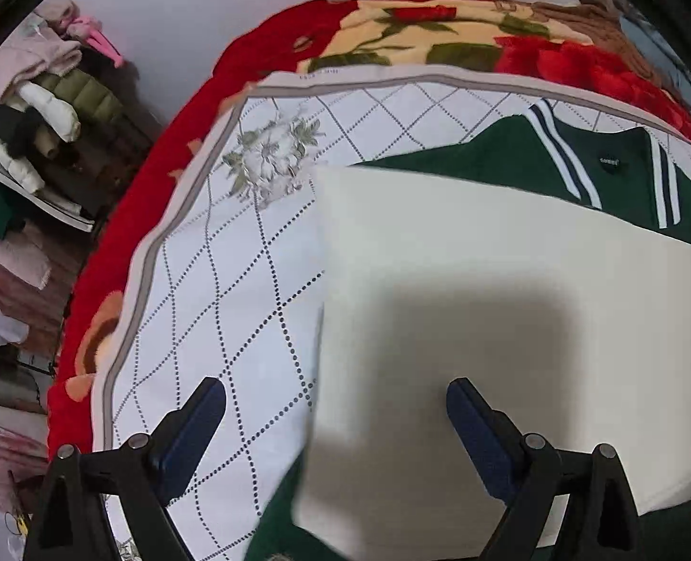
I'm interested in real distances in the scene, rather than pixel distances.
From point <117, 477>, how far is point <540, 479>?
11.1 centimeters

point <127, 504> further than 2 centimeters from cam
yes

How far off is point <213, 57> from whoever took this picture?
78.1 centimeters

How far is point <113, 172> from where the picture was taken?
106.2 centimeters

